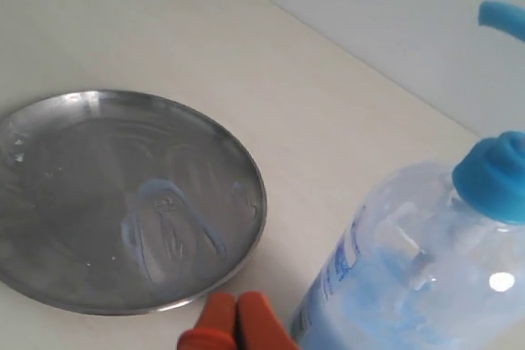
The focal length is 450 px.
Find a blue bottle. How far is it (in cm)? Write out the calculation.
Location: (420, 283)
Edges: (375, 189), (486, 341)
Size in the image = √((486 − 375)² + (341 − 189)²) = 188 px
True size ≈ 8.5 cm
Distance from the camera = focal length × true size / size in the image = 450 × 8.5 / 188 = 20.3 cm
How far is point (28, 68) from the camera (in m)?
0.485
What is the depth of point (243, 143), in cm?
48.1
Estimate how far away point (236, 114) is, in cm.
51.1
